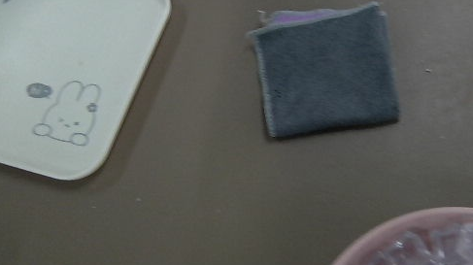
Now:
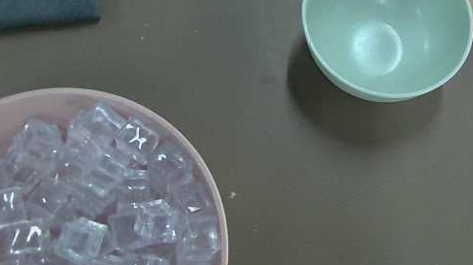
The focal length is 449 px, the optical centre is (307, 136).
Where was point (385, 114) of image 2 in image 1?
out of view
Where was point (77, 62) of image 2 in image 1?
[385, 162]
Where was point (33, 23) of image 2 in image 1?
[344, 126]
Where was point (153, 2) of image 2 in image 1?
[449, 102]
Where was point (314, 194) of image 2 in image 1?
out of view
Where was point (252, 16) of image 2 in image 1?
out of view
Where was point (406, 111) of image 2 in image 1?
out of view
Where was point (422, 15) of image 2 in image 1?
out of view
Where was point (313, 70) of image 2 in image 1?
out of view
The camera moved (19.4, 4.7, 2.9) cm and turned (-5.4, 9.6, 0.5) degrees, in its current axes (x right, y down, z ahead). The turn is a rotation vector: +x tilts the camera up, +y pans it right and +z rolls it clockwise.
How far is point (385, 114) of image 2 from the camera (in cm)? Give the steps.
In image 1: out of view, so can't triangulate
Estimated depth ≈ 38.5 cm
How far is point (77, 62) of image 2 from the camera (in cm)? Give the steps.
In image 1: (385, 162)
Lens distortion: small
Without the rotation = (385, 162) rotated by (5.4, -9.6, -0.5) degrees = (309, 119)
Disparity in x = 309 - 77 = 232 px
Pixels from centre = 309 - 307 = 2 px
Depth = (focal length × move right - pixels from centre × move ahead) / disparity = (449 × 19.4 - 2 × 2.9) / 232 = (8710.6 - 5.8) / 232 = 8704.8 / 232 = 37.5 cm
